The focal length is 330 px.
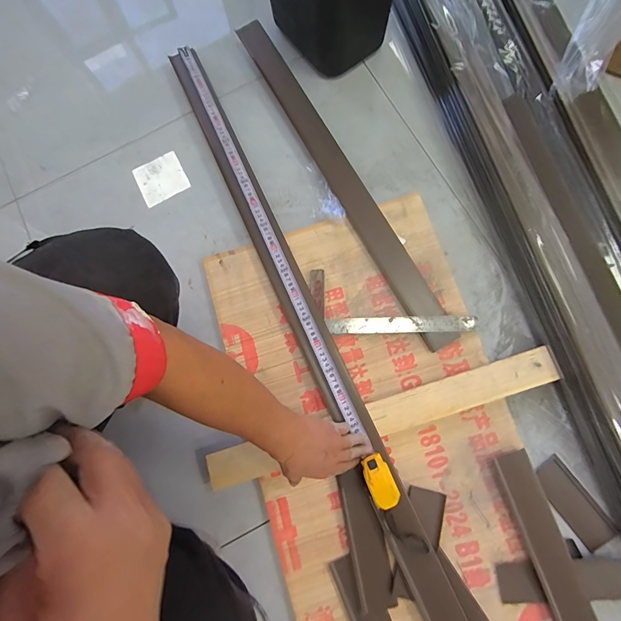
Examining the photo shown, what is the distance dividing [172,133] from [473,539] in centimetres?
95.4

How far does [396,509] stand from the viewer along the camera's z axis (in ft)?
1.791

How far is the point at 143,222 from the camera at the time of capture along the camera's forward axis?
738 millimetres

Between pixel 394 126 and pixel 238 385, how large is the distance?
632mm

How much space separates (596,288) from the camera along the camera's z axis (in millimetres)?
579

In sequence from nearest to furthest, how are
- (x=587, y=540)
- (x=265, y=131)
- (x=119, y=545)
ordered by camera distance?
(x=119, y=545), (x=587, y=540), (x=265, y=131)

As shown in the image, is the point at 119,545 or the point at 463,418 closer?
the point at 119,545

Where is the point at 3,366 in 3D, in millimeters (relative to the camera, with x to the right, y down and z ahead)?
(-150, 27, 162)

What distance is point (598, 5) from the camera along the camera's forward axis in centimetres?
62.5

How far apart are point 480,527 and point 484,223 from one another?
1.738ft

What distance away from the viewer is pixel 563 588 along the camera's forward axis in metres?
0.526

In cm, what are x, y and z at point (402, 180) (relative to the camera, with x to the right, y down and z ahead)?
(18.7, -26.6, 67.7)

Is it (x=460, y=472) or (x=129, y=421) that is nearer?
(x=460, y=472)

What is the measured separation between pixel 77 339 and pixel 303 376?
434 mm

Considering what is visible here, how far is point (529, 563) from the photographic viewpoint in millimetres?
522

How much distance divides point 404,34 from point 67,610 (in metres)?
0.937

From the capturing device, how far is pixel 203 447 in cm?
59.6

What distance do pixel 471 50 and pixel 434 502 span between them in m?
0.858

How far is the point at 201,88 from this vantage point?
0.691 m

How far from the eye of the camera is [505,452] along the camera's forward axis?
0.549 m

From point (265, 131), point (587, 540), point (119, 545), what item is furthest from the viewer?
point (265, 131)

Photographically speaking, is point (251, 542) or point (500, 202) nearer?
point (251, 542)

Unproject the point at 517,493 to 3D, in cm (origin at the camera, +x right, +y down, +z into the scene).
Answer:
(33.9, 29.9, 54.3)
